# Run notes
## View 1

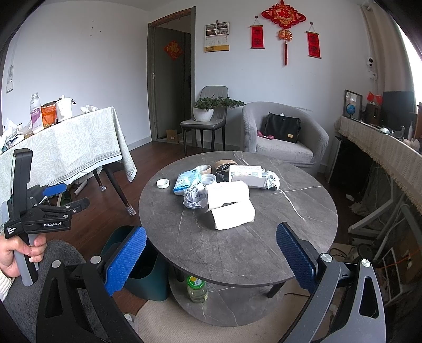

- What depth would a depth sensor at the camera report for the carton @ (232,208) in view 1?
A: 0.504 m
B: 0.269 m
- B
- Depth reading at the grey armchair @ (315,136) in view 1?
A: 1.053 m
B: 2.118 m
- A
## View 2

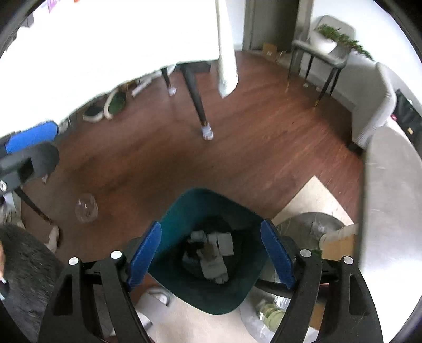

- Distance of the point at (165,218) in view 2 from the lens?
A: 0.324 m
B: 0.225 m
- A
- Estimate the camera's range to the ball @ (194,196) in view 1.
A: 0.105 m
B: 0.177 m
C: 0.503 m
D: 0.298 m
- D
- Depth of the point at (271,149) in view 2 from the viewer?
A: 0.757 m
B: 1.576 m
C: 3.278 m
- A
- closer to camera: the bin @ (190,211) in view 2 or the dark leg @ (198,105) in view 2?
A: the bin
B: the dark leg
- A
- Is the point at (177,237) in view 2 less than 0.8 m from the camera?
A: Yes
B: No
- A
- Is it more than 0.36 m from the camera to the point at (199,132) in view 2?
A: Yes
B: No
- A
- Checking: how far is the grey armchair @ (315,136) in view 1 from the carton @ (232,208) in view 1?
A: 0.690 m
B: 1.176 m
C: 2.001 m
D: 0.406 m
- B
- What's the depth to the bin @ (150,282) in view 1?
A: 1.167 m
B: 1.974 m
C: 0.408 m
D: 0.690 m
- C
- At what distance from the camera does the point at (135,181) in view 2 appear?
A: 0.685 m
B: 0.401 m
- A
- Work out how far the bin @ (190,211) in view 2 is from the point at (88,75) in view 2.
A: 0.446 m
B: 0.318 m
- A
